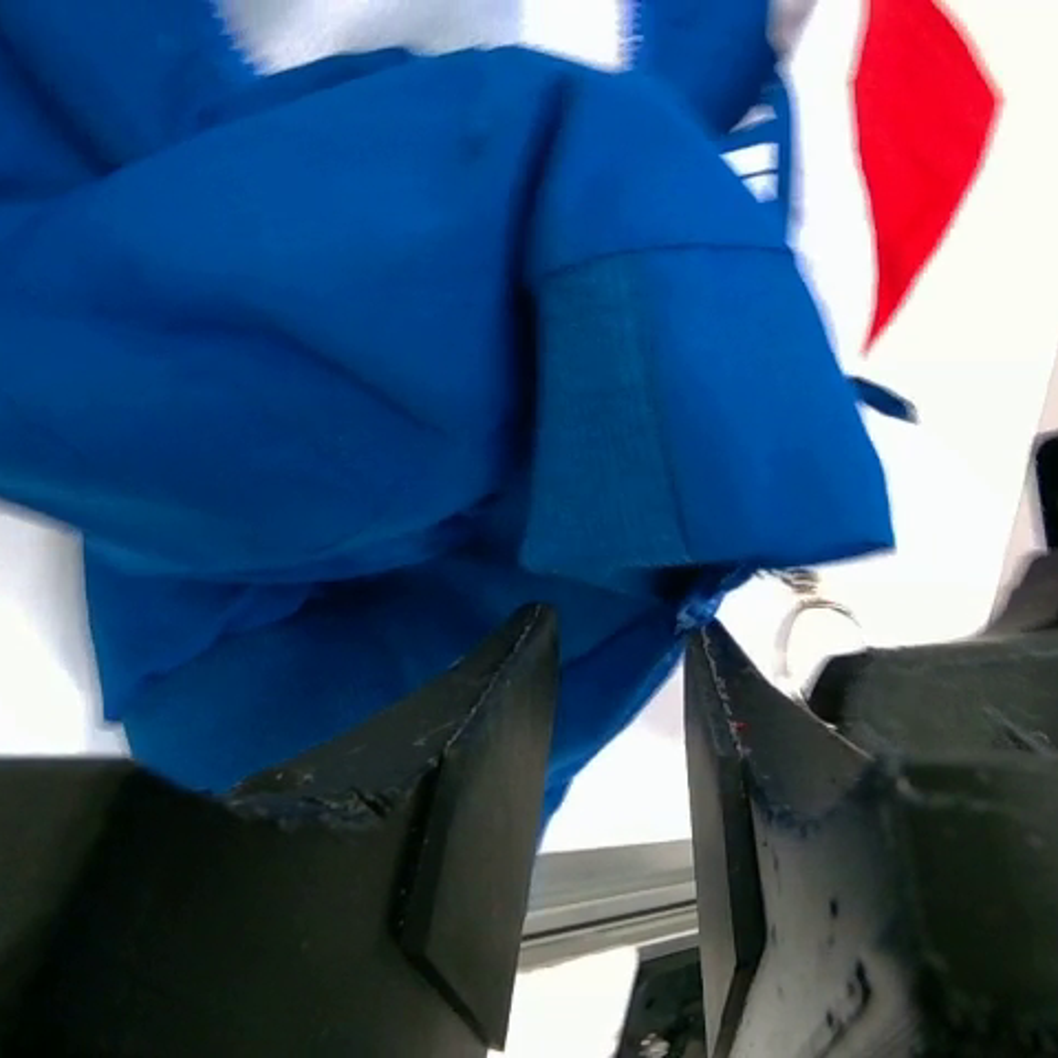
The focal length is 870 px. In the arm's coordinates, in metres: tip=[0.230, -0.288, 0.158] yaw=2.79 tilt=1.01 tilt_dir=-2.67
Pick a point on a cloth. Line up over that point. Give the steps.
Cloth: pixel (373, 353)
Where the gripper would land: (255, 518)
Offset right in the image: about -0.032 m (measured parallel to the ground, though from here the point appears right of the landing spot)
Offset up in the image: about 0.047 m
Image right, in the arm's axes = (cos(yaw), sin(yaw)) = (cos(2.79), sin(2.79)) = (-0.939, 0.344)
Image up, in the arm's axes = (-sin(yaw), cos(yaw)) = (-0.344, -0.939)
Move = offset right * image right + offset up * image up = -0.032 * (-0.939, 0.344) + 0.047 * (-0.344, -0.939) = (0.014, -0.055) m
Target = tip + move = (0.230, -0.288) + (0.014, -0.055) = (0.244, -0.343) m
Length of the move = sqrt(0.014^2 + (-0.055)^2) = 0.057 m
Lined up before moving (within 0.02 m)? 0.057 >= 0.02, so no
